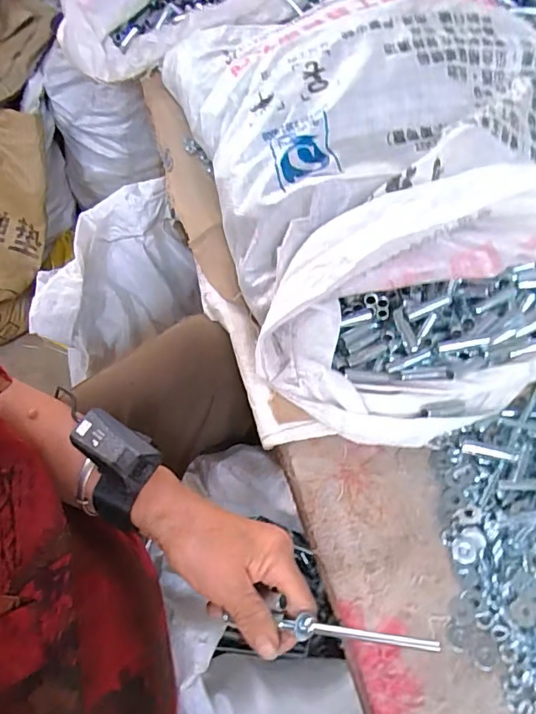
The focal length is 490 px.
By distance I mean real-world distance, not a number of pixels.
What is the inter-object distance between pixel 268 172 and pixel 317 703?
503 millimetres

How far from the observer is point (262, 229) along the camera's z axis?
467 mm

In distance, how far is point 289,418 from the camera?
0.445 meters

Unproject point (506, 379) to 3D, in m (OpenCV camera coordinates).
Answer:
(0.209, 0.021, 0.464)

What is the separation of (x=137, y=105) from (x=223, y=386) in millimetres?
638

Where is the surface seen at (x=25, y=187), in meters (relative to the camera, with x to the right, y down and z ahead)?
(-0.426, -0.294, 0.824)

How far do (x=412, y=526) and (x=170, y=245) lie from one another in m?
0.571

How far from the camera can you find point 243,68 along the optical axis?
56.2 cm

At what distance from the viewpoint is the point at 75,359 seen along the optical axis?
736 millimetres

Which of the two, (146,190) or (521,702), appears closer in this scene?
(521,702)

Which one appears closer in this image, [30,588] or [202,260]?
[30,588]

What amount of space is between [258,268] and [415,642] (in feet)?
1.084

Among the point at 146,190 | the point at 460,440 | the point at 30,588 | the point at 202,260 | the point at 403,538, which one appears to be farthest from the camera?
the point at 146,190

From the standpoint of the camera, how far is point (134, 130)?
88.7 cm

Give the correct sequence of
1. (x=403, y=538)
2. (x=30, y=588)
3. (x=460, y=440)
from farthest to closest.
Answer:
(x=460, y=440) → (x=403, y=538) → (x=30, y=588)

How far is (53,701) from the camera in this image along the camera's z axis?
0.239m

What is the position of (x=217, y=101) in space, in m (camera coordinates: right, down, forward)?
(-0.060, -0.284, 0.552)

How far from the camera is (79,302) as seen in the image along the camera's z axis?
722mm

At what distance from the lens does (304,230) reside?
46.0 cm

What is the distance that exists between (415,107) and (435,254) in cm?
17.3

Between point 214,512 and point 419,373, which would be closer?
point 214,512

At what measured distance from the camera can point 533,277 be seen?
515 millimetres

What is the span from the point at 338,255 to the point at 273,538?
0.231 metres
